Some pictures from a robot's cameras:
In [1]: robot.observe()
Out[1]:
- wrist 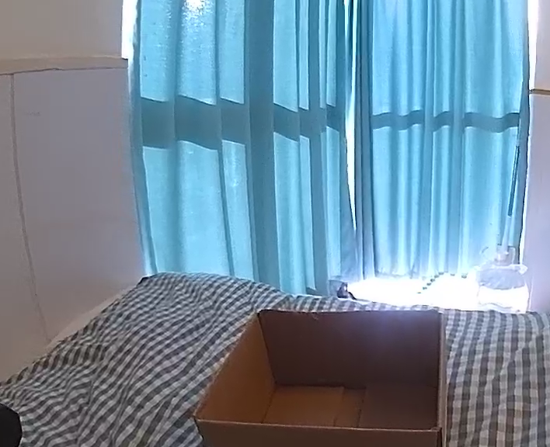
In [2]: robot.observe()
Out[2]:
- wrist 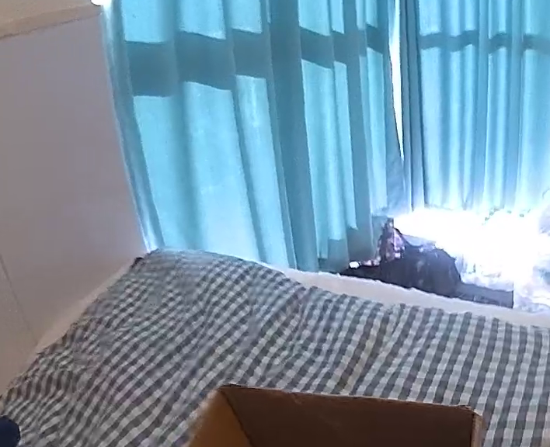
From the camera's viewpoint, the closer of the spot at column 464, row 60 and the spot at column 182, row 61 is the spot at column 182, row 61.
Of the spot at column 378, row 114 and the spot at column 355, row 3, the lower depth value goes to the spot at column 355, row 3.
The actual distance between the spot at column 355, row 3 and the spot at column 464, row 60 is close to 0.7 m.
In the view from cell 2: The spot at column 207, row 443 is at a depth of 0.4 m.
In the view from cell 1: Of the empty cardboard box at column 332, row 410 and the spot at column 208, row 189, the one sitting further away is the spot at column 208, row 189.
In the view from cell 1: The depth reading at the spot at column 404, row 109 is 2.5 m.
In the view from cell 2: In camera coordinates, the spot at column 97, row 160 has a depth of 0.9 m.
